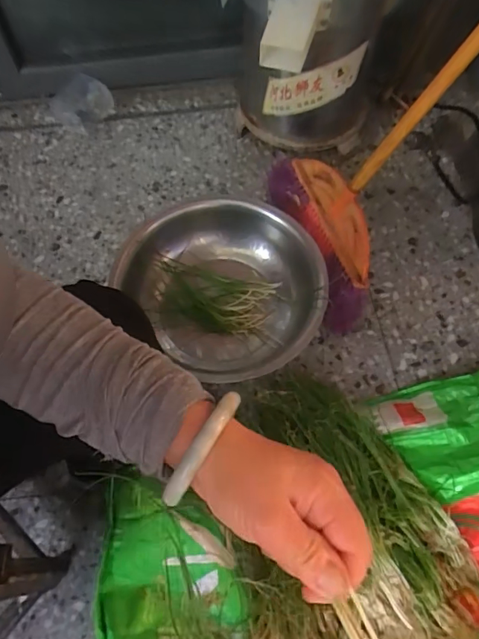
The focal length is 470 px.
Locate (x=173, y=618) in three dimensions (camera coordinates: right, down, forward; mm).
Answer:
(-81, 362, 582)

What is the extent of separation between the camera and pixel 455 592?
2.028ft

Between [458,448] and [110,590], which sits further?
[458,448]

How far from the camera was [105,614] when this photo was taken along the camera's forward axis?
564 mm

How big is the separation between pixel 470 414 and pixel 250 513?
0.575 meters

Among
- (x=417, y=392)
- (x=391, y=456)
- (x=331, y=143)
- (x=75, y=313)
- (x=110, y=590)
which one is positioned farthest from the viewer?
(x=331, y=143)

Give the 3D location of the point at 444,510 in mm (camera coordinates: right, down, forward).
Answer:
(283, 263, 676)

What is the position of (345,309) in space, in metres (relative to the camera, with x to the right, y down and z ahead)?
(0.171, -0.017, 0.762)

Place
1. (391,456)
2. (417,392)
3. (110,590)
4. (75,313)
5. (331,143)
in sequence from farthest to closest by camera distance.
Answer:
(331,143) → (417,392) → (391,456) → (110,590) → (75,313)

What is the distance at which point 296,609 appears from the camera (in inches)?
23.78

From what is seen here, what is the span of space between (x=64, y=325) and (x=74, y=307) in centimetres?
1.7

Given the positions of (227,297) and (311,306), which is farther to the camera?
(227,297)

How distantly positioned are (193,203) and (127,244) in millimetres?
136

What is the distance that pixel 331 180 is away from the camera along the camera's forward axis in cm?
78.9

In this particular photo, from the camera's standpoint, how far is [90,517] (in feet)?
2.261

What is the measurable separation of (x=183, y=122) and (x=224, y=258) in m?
0.365

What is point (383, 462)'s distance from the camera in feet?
2.186

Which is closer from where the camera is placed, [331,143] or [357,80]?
[357,80]

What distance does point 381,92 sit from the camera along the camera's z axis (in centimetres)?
99.7

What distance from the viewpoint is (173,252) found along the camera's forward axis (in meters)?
0.827

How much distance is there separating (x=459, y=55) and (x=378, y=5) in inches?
6.93

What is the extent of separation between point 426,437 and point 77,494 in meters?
0.526

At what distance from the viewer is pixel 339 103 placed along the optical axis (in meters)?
0.835
